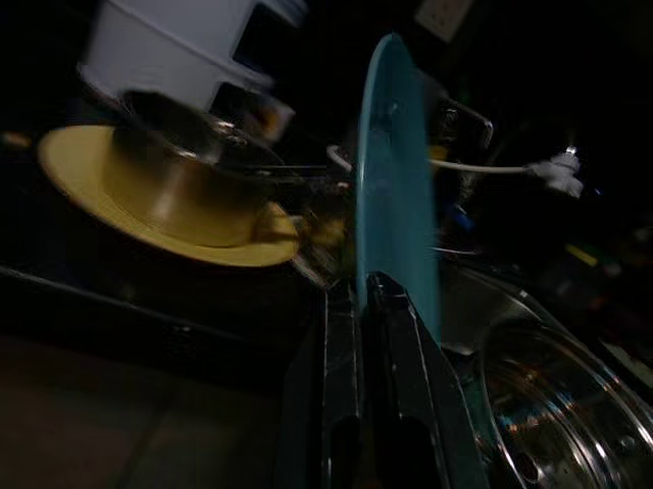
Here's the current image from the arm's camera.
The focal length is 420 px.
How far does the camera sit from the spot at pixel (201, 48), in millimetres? roughly 458 mm
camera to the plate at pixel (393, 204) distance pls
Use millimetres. roughly 229 mm
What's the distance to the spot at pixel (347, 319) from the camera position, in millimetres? roughly 83 mm
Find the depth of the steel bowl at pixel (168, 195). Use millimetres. roughly 291 mm
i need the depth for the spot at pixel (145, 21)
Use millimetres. roughly 460 mm
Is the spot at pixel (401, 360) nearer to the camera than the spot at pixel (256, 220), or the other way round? the spot at pixel (401, 360)
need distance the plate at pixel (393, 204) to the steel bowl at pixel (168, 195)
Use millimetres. roughly 161 mm
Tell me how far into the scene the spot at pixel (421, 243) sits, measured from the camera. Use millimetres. roughly 246 mm
